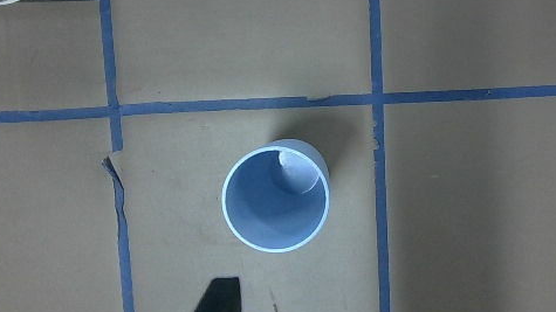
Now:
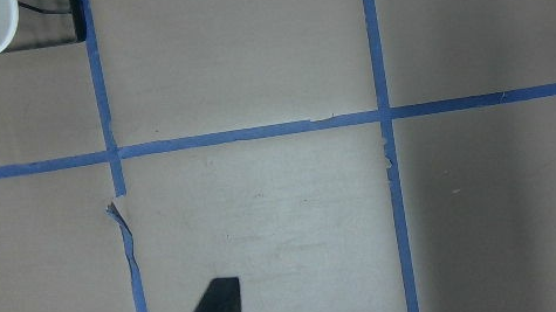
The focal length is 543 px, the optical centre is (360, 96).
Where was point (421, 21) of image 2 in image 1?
[420, 15]
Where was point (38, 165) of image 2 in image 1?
[39, 113]
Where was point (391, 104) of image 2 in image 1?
[384, 90]
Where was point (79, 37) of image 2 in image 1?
out of view
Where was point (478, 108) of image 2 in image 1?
[464, 101]
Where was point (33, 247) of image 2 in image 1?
[25, 192]
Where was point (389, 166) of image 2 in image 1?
[376, 147]
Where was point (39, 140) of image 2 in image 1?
[42, 90]
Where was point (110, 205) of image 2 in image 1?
[106, 159]
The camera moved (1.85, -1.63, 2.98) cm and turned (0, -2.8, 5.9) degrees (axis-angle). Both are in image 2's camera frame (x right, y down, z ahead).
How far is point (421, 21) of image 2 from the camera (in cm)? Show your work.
Same point in image 1: (420, 15)
Lens distortion: small
With the camera's turn undone = (420, 15) rotated by (0, 2.8, -5.9) degrees = (438, 7)
Shift in x = 438 − 421 = 17 px
Pixels from centre = 438 − 360 = 78 px
Depth = (focal length × move right − pixels from centre × move ahead) ÷ shift = (543 × 1.85 − 78 × 2.98) ÷ 17 = (1004.55 − 232.44) ÷ 17 = 772.11 ÷ 17 = 45.4 cm
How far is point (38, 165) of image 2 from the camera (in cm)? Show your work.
Same point in image 1: (39, 113)
Lens distortion: small
With the camera's turn undone = (39, 113) rotated by (0, 2.8, -5.9) degrees = (77, 143)
Shift in x = 77 − 38 = 39 px
Pixels from centre = 77 − 360 = -283 px
Depth = (focal length × move right − pixels from centre × move ahead) ÷ shift = (543 × 1.85 − (-283) × 2.98) ÷ 39 = (1004.55 − (-843.34)) ÷ 39 = 1847.89 ÷ 39 = 47.4 cm
